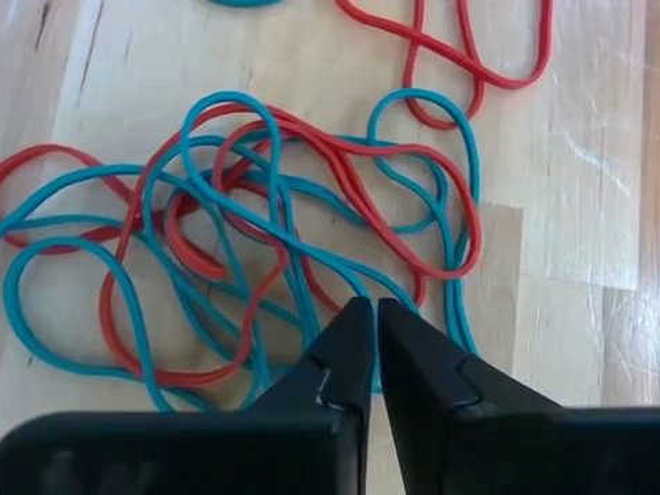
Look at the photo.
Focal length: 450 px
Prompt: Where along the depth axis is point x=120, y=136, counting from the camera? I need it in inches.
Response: The camera is 4.6 inches from point x=120, y=136.

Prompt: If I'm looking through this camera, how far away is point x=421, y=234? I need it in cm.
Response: Somewhere near 12.9 centimeters.

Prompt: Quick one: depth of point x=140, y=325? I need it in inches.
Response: Somewhere near 4.2 inches.

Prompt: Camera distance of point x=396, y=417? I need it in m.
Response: About 0.090 meters from the camera.

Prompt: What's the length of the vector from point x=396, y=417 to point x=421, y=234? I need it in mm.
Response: 56 millimeters

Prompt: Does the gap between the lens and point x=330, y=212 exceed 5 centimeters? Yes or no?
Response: Yes

